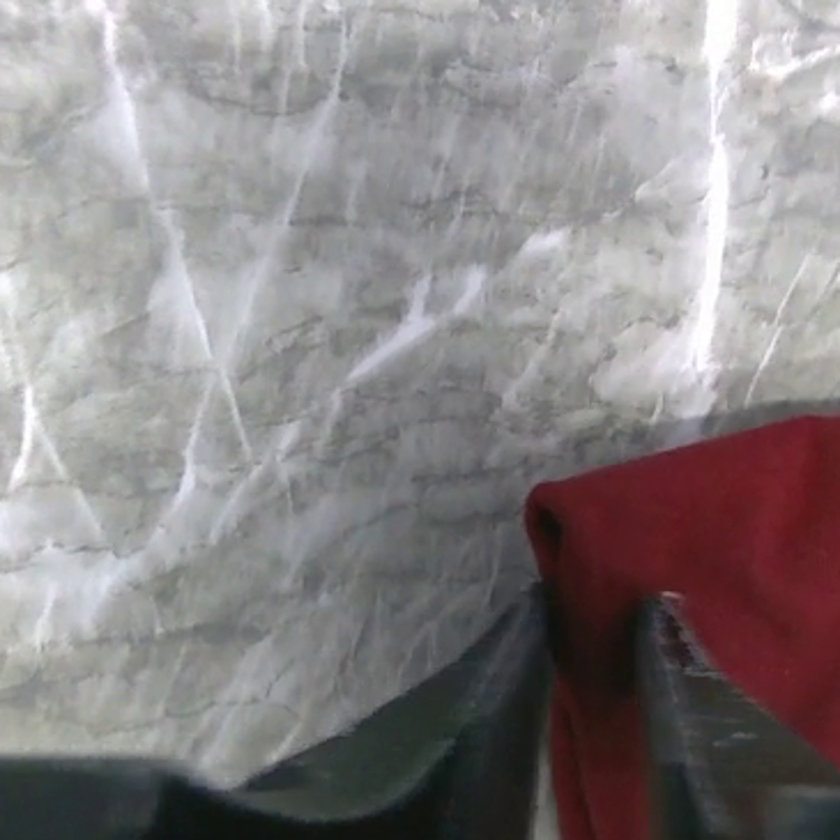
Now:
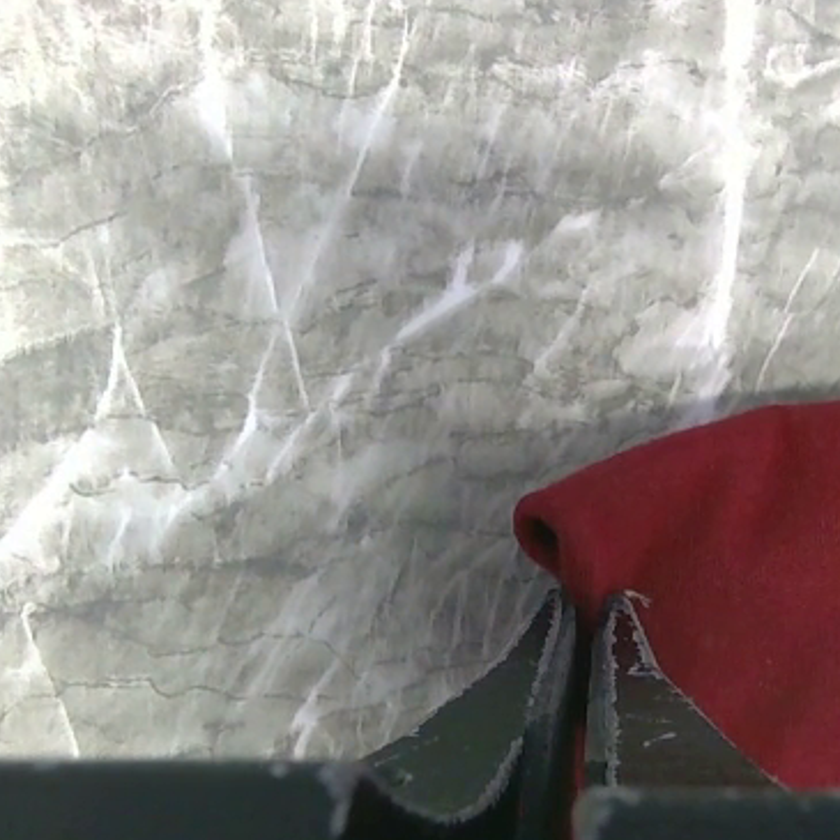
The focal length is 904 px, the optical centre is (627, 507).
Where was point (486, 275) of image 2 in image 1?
[446, 304]
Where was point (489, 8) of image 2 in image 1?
[438, 5]
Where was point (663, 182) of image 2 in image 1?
[640, 193]
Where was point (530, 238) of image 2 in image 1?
[493, 261]
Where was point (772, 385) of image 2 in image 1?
[761, 403]
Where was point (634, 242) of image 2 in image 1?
[608, 260]
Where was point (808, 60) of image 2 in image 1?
[797, 51]
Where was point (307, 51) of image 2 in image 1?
[230, 64]
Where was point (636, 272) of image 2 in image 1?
[611, 292]
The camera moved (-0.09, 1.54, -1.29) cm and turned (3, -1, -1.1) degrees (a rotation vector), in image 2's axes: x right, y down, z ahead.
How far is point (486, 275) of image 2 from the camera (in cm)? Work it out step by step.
Match in image 1: (446, 304)
Lens distortion: small
Corrected for the turn = (446, 304) rotated by (-3, 1, 1.1) degrees = (468, 351)
Parallax in y = 351 - 275 = 76 px
Pixels from centre = 351 - 507 = -156 px
Depth = (focal length * move down - pixels from centre * move ahead) / parallax = (904 * 1.54 - (-156) * (-1.29)) / 76 = (1392.16 - 201.24) / 76 = 1190.92 / 76 = 15.7 cm
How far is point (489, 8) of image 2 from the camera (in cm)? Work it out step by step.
Match in image 1: (438, 5)
Lens distortion: small
Corrected for the turn = (438, 5) rotated by (-3, 1, 1.1) degrees = (468, 64)
Parallax in y = 64 - 8 = 56 px
Pixels from centre = 64 - 507 = -443 px
Depth = (focal length * move down - pixels from centre * move ahead) / parallax = (904 * 1.54 - (-443) * (-1.29)) / 56 = (1392.16 - 571.47) / 56 = 820.69 / 56 = 14.7 cm
